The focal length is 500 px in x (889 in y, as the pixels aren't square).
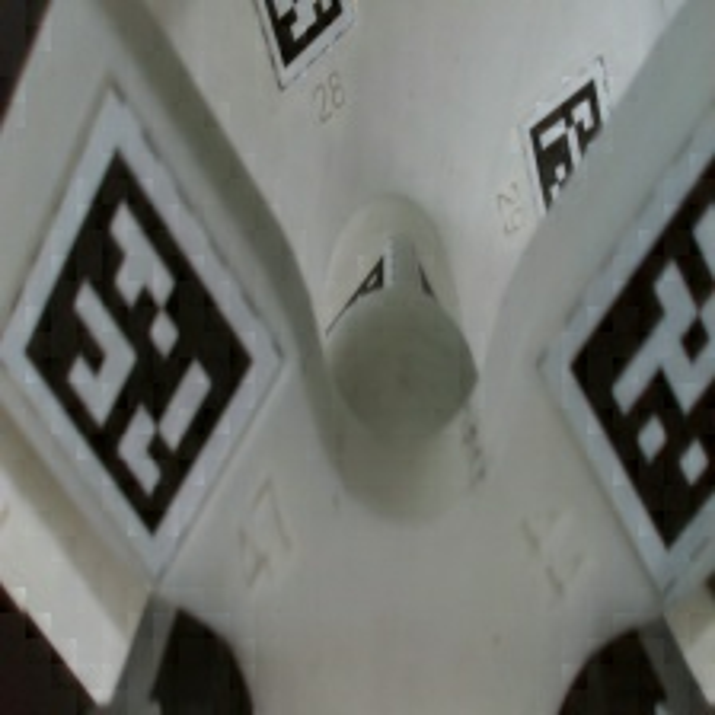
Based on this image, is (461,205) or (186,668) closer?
(186,668)

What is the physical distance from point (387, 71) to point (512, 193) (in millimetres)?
40

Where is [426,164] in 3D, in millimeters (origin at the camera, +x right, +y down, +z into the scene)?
(18, -30, 146)

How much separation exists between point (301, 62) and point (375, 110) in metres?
0.022

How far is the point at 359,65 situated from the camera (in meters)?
0.140

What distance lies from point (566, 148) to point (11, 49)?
167 millimetres

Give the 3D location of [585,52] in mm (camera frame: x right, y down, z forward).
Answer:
(62, -47, 141)

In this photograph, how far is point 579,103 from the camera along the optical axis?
0.138m

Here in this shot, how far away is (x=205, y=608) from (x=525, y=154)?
11.5 cm

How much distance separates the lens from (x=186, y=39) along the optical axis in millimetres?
138

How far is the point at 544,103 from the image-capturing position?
13.8 centimetres

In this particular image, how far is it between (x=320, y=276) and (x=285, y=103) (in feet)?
0.097

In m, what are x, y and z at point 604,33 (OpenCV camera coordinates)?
(0.069, -0.051, 0.144)

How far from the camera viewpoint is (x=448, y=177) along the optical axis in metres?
0.146

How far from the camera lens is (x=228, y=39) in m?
0.138

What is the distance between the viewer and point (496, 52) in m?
0.140

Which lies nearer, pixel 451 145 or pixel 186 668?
pixel 186 668

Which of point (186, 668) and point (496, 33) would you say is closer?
point (186, 668)

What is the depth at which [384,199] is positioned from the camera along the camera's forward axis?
14.6 cm

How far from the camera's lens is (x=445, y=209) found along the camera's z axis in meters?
0.148
